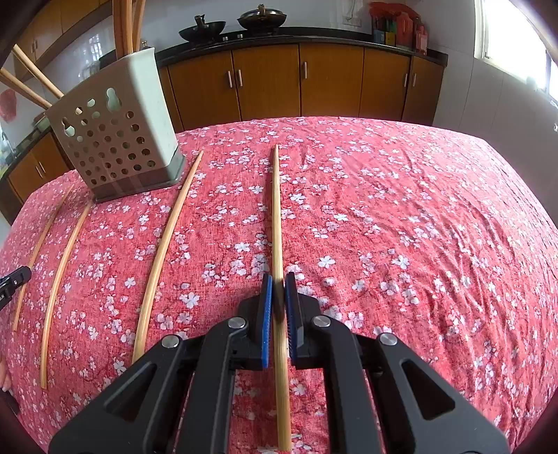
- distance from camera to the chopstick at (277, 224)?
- 0.157 metres
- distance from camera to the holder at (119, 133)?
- 0.146 metres
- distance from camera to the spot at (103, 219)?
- 0.180 metres
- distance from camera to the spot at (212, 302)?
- 0.123 metres
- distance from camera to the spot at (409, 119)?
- 1.299 metres
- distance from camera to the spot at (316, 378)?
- 0.092 metres
